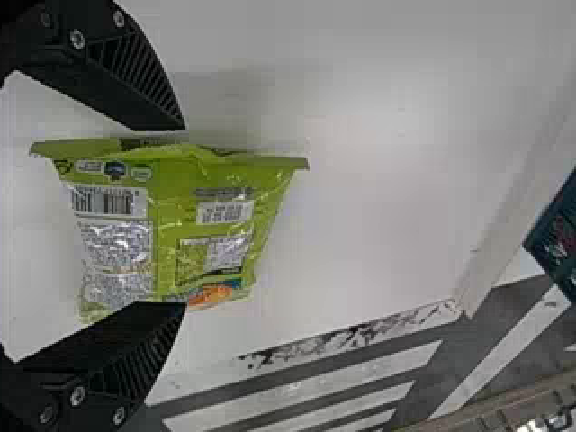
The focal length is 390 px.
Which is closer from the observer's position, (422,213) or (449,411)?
(422,213)

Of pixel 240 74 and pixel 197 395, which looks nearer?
pixel 240 74

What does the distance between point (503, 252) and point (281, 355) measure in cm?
220.2

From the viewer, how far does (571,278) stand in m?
0.506

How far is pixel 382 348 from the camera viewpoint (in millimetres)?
2920

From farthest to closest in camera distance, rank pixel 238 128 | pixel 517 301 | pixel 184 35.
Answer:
pixel 517 301 > pixel 238 128 > pixel 184 35

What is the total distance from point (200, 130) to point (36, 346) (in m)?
0.334

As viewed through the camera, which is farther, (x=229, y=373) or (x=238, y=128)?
(x=229, y=373)

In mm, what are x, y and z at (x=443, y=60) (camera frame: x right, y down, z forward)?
(126, -126, 307)

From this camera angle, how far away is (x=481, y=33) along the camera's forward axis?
0.973 feet

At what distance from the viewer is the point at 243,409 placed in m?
3.112

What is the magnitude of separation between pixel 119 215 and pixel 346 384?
342.5cm

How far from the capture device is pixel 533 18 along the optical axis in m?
0.298

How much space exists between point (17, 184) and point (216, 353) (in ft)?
1.208

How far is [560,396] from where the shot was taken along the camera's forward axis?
6482 millimetres

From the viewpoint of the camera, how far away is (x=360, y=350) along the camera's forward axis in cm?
282.5

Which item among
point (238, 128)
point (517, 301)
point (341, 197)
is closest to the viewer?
point (238, 128)

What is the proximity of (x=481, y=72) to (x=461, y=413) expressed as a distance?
6806mm

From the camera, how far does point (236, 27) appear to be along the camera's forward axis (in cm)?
25.2

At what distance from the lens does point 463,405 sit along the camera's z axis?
570.8cm

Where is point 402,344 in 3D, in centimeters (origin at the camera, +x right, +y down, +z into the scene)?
(89.6, 100.9, 299.9)

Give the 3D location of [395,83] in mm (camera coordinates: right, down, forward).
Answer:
(87, -108, 311)

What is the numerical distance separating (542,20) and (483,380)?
550.8 cm
